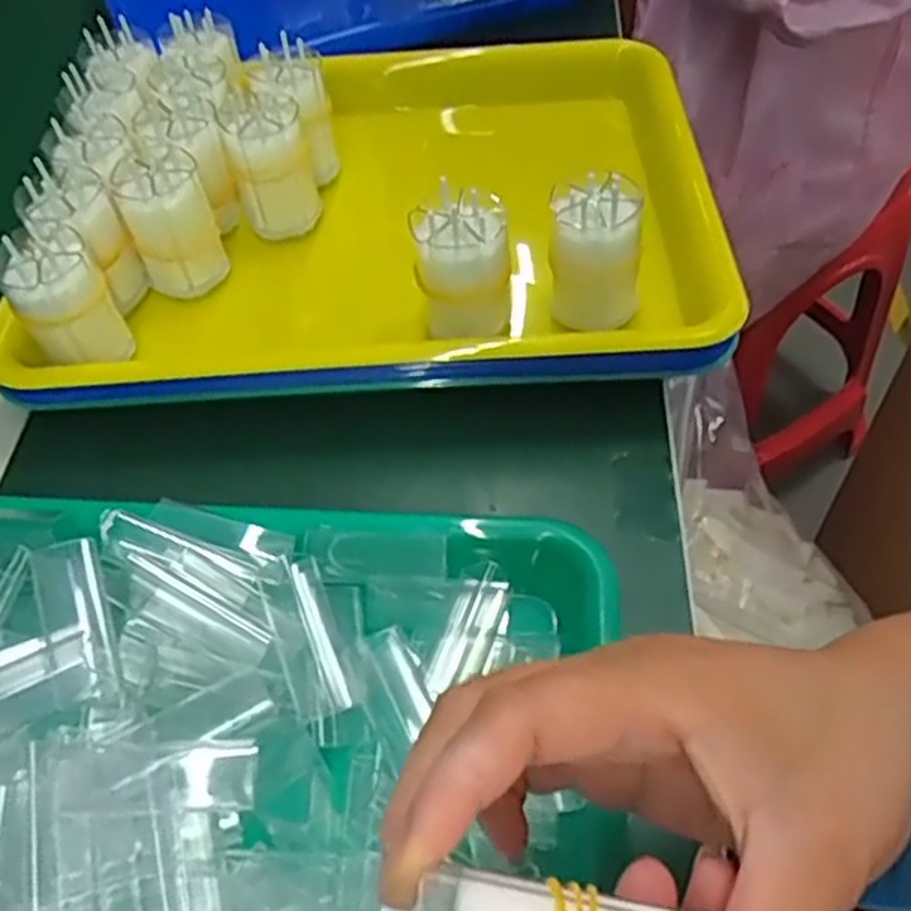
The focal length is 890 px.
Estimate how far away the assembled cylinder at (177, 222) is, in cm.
42.4
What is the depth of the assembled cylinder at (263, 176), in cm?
44.9
